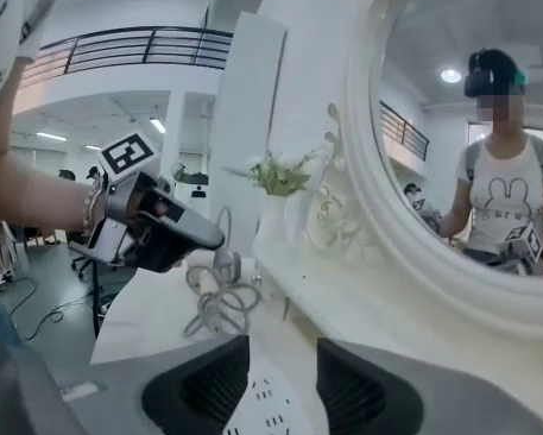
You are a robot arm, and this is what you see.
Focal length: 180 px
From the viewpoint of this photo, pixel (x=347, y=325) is 16 centimeters away.
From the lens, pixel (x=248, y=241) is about 94 centimeters away.
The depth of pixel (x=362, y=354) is 7 centimeters.
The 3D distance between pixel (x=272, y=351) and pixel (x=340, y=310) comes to 12 centimeters.
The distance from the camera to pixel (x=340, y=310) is 19 centimeters.
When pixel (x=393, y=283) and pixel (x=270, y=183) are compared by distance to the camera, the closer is pixel (x=393, y=283).
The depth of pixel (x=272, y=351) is 22 centimeters.
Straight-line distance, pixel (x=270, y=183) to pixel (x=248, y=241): 53 centimeters.
